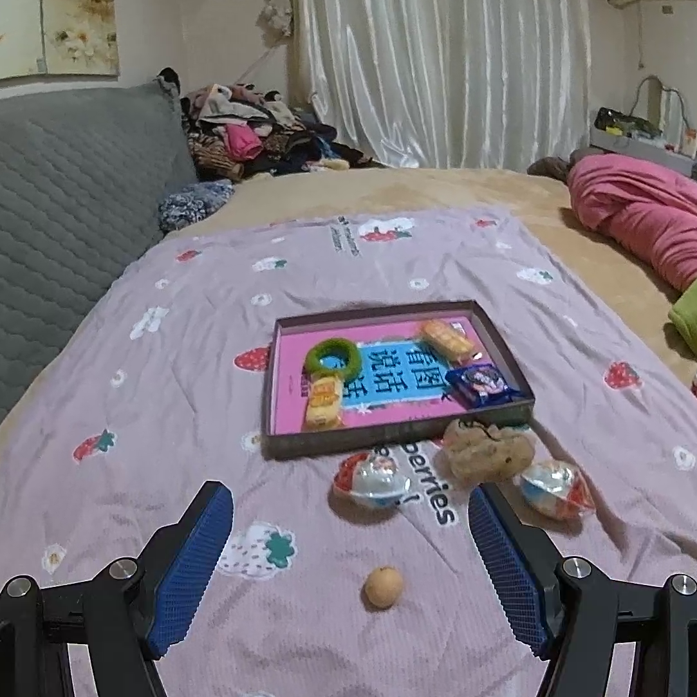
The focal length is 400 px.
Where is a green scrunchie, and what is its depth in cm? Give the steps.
Location: (344, 349)
Endpoints: (307, 354), (361, 363)
Span in pixels = sqrt((361 - 307)**2 + (363 - 354)**2) = 55 px
Actual span ~ 7.4 cm
Distance from the camera = focal length * actual span / span in pixels = 400 * 7.4 / 55 = 53.8 cm
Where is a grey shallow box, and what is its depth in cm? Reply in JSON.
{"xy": [515, 413], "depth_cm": 42.7}
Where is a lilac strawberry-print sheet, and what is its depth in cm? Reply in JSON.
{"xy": [283, 678], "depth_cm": 23.7}
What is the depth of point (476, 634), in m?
0.25
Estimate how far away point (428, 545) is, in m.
0.33
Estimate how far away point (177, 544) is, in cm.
8.1
